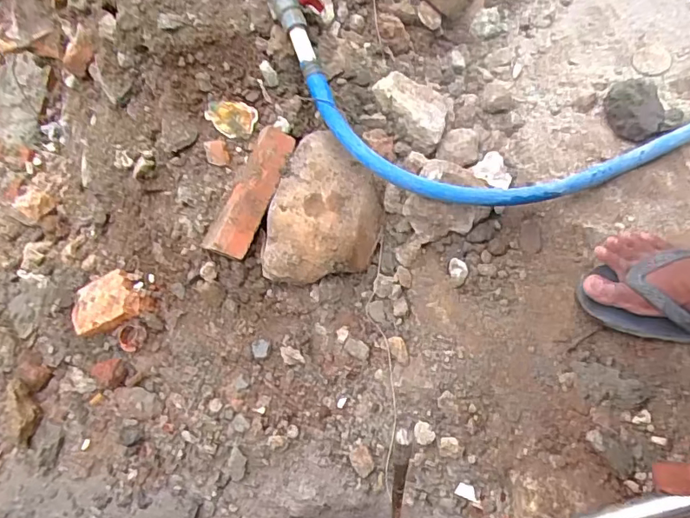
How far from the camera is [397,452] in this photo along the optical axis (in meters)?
0.650

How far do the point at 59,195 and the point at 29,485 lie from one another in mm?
471

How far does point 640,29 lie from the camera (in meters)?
0.803

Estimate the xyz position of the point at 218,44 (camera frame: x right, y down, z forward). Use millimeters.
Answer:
(-174, -294, 687)

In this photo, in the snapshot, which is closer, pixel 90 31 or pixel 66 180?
pixel 90 31

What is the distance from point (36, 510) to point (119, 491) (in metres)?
0.119

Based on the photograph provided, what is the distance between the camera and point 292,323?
70.2 centimetres

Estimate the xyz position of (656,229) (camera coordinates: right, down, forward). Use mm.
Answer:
(416, -40, 668)

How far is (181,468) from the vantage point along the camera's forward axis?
0.687 meters

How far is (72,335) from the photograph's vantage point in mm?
753

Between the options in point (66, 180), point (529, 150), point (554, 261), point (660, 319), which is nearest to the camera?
point (660, 319)

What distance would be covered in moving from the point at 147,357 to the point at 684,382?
2.291ft

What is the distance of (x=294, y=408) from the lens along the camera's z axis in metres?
0.681

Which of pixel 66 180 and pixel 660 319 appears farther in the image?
pixel 66 180

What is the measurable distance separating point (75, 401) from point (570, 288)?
713 mm

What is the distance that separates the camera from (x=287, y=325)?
2.304 ft

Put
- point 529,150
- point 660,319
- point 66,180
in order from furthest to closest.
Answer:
point 66,180 > point 529,150 > point 660,319

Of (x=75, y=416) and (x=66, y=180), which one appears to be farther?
(x=66, y=180)

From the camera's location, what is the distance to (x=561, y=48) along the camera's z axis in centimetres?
82.6

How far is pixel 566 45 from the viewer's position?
2.710 feet

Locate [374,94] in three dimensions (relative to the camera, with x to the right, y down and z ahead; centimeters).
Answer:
(4.2, -23.4, 71.2)

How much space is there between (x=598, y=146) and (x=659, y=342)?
0.292 meters

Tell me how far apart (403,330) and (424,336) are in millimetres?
34
